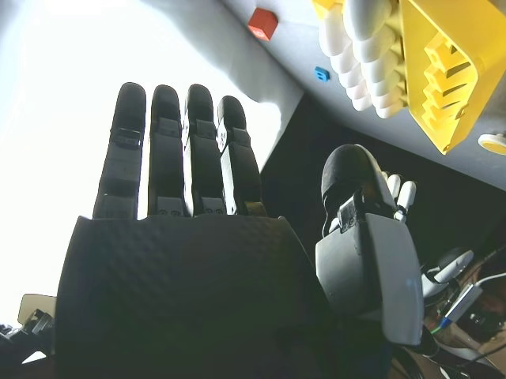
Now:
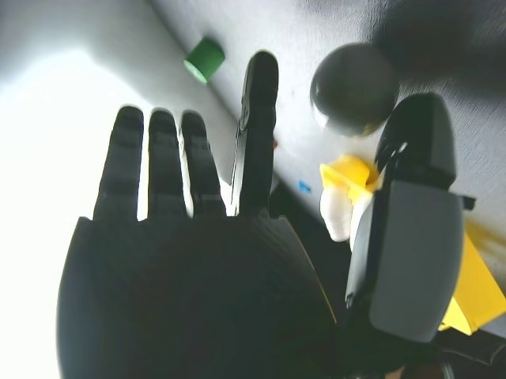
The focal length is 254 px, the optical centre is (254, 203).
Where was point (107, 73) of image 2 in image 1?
out of view
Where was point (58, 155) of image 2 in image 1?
[78, 78]
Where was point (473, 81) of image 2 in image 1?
out of view
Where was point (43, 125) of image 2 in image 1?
[58, 48]
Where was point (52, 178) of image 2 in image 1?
[80, 102]
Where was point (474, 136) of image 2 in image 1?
out of view
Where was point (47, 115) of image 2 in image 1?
[58, 37]
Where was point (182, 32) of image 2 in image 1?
out of view
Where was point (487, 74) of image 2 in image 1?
out of view
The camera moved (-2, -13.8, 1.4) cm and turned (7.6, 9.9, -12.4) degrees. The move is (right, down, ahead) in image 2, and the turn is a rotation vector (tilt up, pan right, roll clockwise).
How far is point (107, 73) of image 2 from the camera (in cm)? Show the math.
Match in image 1: out of view, so can't triangulate
Depth: about 30.4 cm
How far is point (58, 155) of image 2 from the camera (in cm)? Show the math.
Match in image 1: (78, 78)
Lens distortion: too large to triangulate
Depth: about 33.0 cm
